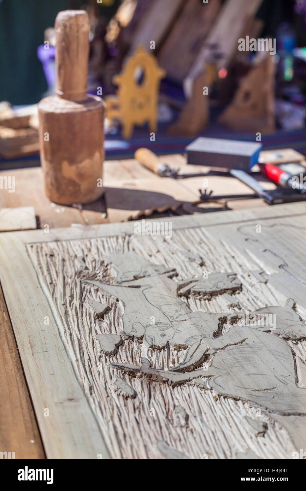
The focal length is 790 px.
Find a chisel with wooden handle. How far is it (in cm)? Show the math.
Pixel: (159, 166)
Endpoints: (134, 154), (205, 175)
Span in pixels = sqrt((205 - 134)^2 + (175 - 154)^2) = 74 px
Real span: about 14.5 cm
Depth = focal length * real span / span in pixels = 790 * 14.5 / 74 = 154.8 cm
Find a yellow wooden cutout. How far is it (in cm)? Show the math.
Pixel: (136, 93)
Endpoints: (127, 139), (144, 48)
Span in pixels = sqrt((144 - 127)^2 + (139 - 48)^2) = 93 px
Real span: about 21.3 cm
Depth = focal length * real span / span in pixels = 790 * 21.3 / 93 = 180.9 cm
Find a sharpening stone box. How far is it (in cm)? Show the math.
Pixel: (223, 153)
Endpoints: (186, 149), (258, 155)
Span in pixels = sqrt((258 - 186)^2 + (155 - 149)^2) = 72 px
Real span: about 13.7 cm
Depth = focal length * real span / span in pixels = 790 * 13.7 / 72 = 150.3 cm
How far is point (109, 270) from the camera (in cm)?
116.4
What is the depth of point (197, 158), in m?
1.484
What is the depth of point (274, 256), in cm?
119.5
